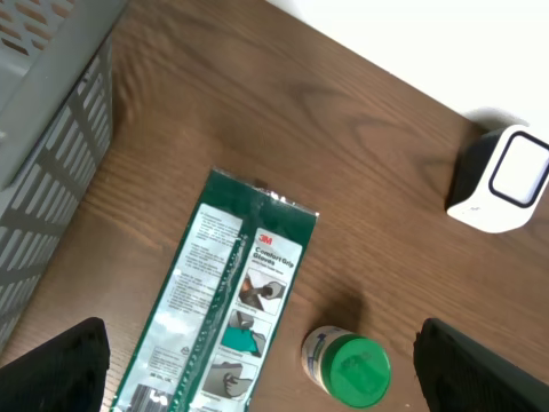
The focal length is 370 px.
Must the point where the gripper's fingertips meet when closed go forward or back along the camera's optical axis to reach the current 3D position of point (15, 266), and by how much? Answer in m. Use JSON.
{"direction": "forward", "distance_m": 0.141}

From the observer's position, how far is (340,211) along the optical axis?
1.559 ft

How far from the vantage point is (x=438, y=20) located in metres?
0.43

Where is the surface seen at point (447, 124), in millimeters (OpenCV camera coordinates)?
(251, -119, 546)

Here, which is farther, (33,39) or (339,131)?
(339,131)

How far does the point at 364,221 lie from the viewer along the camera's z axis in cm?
48.3

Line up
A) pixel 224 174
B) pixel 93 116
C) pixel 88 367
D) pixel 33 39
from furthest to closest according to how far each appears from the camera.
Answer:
pixel 224 174 → pixel 33 39 → pixel 93 116 → pixel 88 367

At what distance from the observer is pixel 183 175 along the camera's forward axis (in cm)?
42.6

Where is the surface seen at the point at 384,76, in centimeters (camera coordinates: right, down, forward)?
(15.5, -18.3, 52.9)

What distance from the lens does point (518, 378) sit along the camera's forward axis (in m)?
0.07

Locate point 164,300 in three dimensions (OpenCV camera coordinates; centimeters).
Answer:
(-11.8, 10.1, 39.1)

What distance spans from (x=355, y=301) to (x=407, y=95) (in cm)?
29.9

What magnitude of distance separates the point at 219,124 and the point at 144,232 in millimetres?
156

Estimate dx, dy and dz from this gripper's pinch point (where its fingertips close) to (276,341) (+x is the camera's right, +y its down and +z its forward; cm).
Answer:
(0.6, 12.1, 33.0)

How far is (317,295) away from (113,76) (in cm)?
35.2

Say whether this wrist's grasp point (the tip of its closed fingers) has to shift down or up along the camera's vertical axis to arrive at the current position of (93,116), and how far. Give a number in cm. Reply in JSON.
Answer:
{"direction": "up", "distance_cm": 9.8}

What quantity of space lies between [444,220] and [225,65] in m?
0.36

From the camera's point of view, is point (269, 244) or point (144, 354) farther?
point (269, 244)

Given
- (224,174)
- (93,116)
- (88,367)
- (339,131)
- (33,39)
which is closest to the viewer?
(88,367)

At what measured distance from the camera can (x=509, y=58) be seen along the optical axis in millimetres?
440

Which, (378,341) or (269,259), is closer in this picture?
(269,259)

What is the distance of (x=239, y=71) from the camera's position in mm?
467

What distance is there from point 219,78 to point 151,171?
14.4cm

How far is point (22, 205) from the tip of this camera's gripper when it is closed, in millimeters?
174

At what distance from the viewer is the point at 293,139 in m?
0.47

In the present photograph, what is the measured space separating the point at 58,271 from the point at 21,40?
0.23m

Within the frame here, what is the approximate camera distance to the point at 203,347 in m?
0.39
